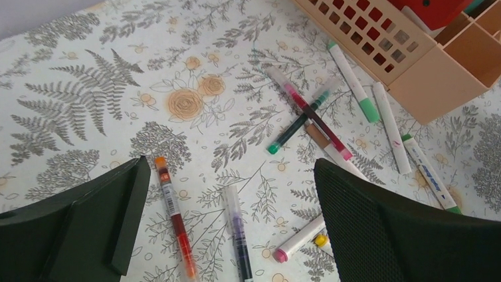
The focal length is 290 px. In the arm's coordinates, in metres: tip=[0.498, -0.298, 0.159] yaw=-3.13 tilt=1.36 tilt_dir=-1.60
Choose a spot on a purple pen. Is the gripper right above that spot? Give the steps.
Purple pen: at (235, 213)
Where the gripper would land: (204, 214)
Error right in the image ≈ 0.029 m
Error up in the image ≈ -0.001 m
Image right, in the arm's axes = (cos(yaw), sin(yaw)) = (cos(-3.13), sin(-3.13)) = (-1.000, -0.012)
Image up, in the arm's axes = (-sin(yaw), cos(yaw)) = (0.012, -1.000)
Move = error right * image right + error up * image up = 0.029 * (-1.000, -0.012) + (-0.001) * (0.012, -1.000) = (-0.029, 0.001) m
Target = tip + move = (0.498, -0.298) + (-0.029, 0.001) = (0.469, -0.297) m
Distance to move = sqrt((-0.029)^2 + 0.001^2) = 0.029 m
Lined up (within 0.02 m)? 0.029 >= 0.02, so no
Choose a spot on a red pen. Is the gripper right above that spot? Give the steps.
Red pen: at (167, 185)
Where the gripper would land: (204, 214)
Error right in the image ≈ -0.037 m
Error up in the image ≈ 0.022 m
Image right, in the arm's axes = (cos(yaw), sin(yaw)) = (cos(-3.13), sin(-3.13)) = (-1.000, -0.012)
Image up, in the arm's axes = (-sin(yaw), cos(yaw)) = (0.012, -1.000)
Move = error right * image right + error up * image up = -0.037 * (-1.000, -0.012) + 0.022 * (0.012, -1.000) = (0.037, -0.022) m
Target = tip + move = (0.498, -0.298) + (0.037, -0.022) = (0.535, -0.320) m
Distance to move = sqrt(0.037^2 + (-0.022)^2) = 0.043 m
Lined up (within 0.02 m)? 0.043 >= 0.02, so no
